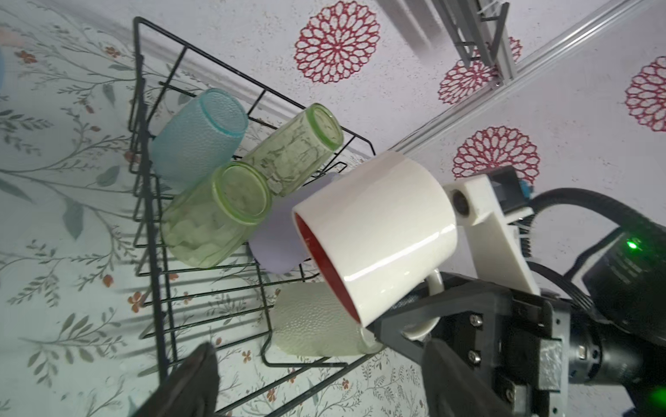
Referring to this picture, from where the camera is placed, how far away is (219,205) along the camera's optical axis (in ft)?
0.834

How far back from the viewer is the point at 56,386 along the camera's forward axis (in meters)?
0.212

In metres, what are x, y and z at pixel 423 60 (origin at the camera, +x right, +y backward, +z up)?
(0.201, -0.641, 0.312)

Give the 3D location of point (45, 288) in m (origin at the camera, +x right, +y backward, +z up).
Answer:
(-0.229, -0.227, -0.059)

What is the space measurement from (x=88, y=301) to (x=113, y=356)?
48 mm

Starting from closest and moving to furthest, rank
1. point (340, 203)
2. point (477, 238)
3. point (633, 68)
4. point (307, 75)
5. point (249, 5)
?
point (340, 203)
point (477, 238)
point (249, 5)
point (307, 75)
point (633, 68)

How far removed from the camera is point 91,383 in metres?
0.228

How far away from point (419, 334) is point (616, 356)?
14.0cm

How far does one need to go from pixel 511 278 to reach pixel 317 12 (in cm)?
46.4

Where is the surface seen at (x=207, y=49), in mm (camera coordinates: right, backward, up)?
(-210, -468, 249)

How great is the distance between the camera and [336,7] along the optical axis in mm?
475

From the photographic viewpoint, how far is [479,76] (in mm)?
749

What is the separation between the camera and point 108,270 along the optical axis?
26.4 cm

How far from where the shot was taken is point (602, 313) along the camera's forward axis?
8.26 inches

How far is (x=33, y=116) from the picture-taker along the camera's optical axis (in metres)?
0.263

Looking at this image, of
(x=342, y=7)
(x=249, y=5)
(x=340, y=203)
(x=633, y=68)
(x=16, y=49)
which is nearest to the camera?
(x=340, y=203)

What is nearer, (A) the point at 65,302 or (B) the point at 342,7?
(A) the point at 65,302

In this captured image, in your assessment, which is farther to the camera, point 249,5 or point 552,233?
point 552,233

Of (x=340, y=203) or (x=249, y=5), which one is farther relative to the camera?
(x=249, y=5)

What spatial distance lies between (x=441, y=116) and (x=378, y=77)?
0.314 m

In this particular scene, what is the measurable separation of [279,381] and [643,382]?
11.63 inches

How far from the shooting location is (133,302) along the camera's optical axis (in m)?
0.270

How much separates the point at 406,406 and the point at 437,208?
477 millimetres
